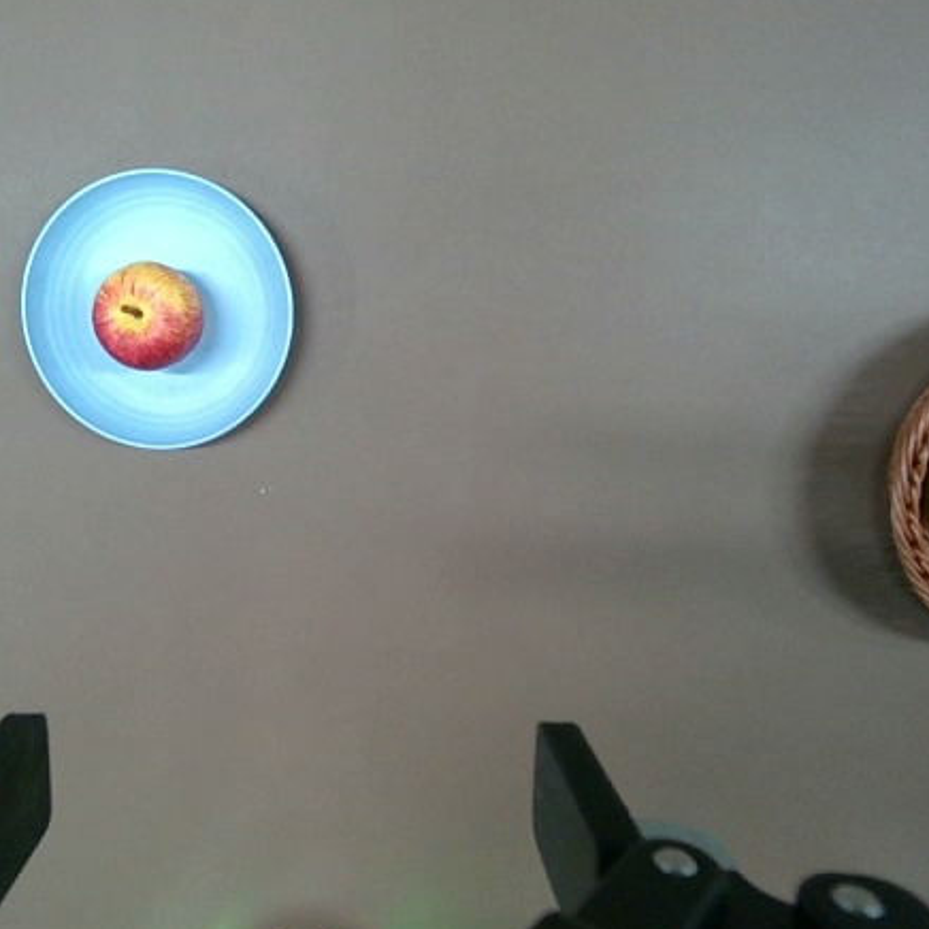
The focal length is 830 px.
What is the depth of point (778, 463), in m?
0.60
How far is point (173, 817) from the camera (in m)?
0.68
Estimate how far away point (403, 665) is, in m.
0.65
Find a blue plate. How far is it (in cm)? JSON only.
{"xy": [171, 218], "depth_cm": 59.5}
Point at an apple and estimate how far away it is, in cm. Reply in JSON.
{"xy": [148, 307], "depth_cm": 55.2}
